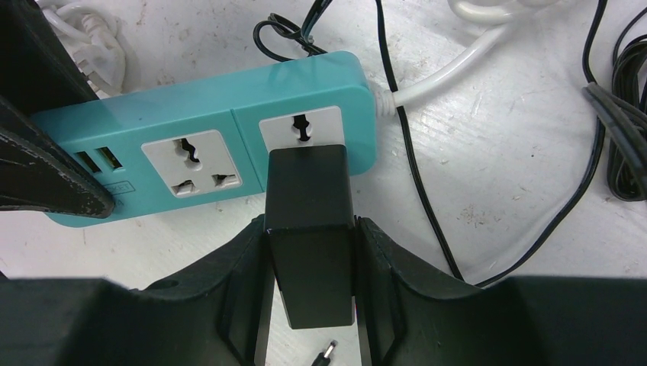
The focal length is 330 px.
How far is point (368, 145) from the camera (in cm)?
14.4
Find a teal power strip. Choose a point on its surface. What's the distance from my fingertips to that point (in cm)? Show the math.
Where the fingertips would meet: at (314, 223), depth ≈ 14.9 cm
Teal power strip: at (117, 133), depth ≈ 12.9 cm
Forward = object depth − fingertip depth = 12.9 − 14.9 = -2.0 cm
Right of the fingertips ≈ -7.7 cm
Down from the fingertips ≈ -3.8 cm
Distance = √(forward² + right² + down²) = √((-2.0)² + (-7.7)² + (-3.8)²) = 8.8 cm
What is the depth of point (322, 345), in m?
0.196
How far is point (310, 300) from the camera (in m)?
0.132
